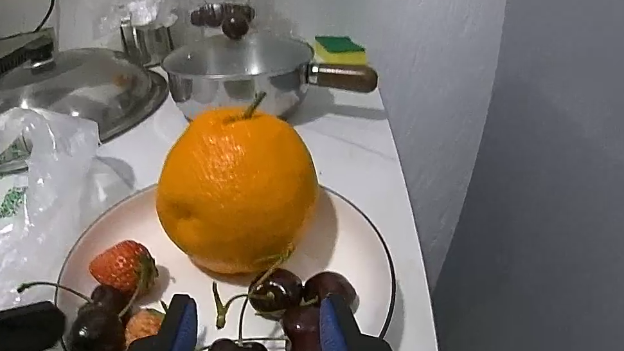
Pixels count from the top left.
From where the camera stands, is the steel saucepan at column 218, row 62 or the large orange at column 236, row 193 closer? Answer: the large orange
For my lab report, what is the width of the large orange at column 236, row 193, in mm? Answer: 83 mm
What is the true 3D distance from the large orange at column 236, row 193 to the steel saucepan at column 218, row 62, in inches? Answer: 11.3 in
